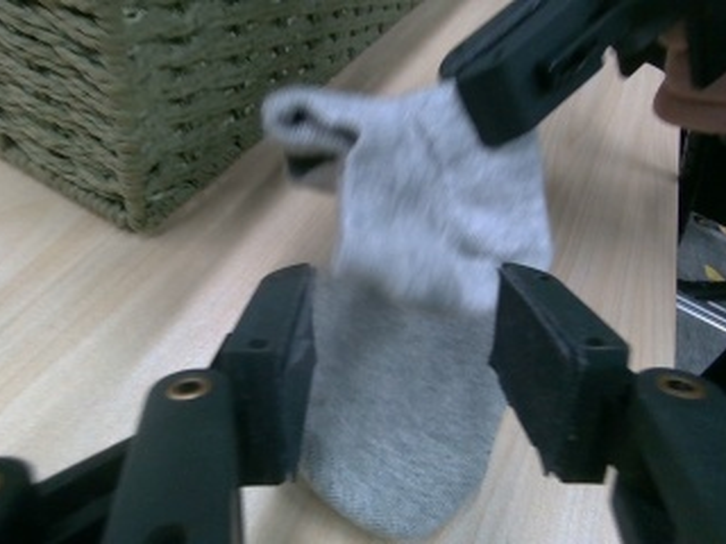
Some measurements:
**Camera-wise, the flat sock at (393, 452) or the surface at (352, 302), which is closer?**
The flat sock at (393, 452)

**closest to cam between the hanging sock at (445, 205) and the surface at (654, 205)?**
The hanging sock at (445, 205)

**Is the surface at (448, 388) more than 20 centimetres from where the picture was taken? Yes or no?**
No

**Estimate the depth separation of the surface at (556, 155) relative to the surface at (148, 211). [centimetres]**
11.0 centimetres

